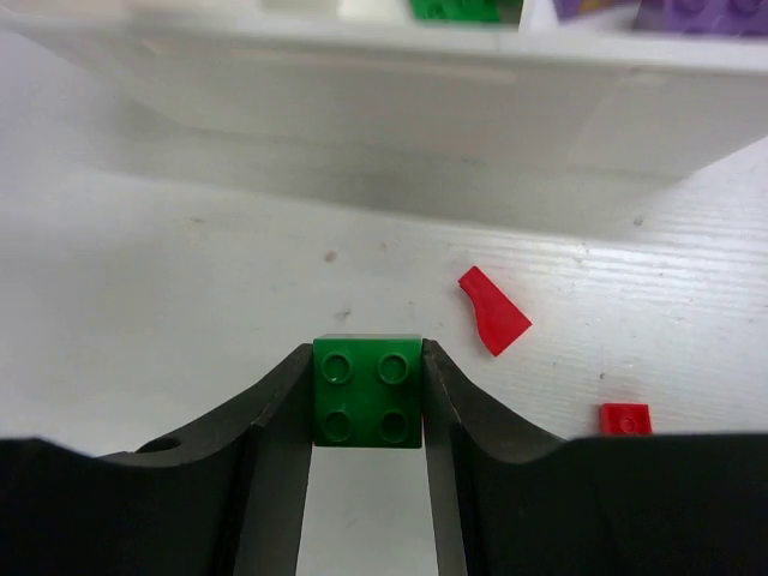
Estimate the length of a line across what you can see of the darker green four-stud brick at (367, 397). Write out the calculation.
Physical size ≈ 3.0 cm
Opposite edges: (367, 337), (367, 447)
Size in the image = 447 - 337 = 110 px
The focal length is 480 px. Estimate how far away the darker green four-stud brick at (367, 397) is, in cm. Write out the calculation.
Depth = focal length · physical size / size in the image = 480 · 3.0 / 110 = 13.1 cm
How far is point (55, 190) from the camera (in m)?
0.25
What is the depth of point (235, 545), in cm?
6.7
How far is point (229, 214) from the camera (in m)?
0.23
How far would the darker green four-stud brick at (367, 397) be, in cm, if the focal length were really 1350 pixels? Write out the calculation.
Depth = focal length · physical size / size in the image = 1350 · 3.0 / 110 = 36.8 cm
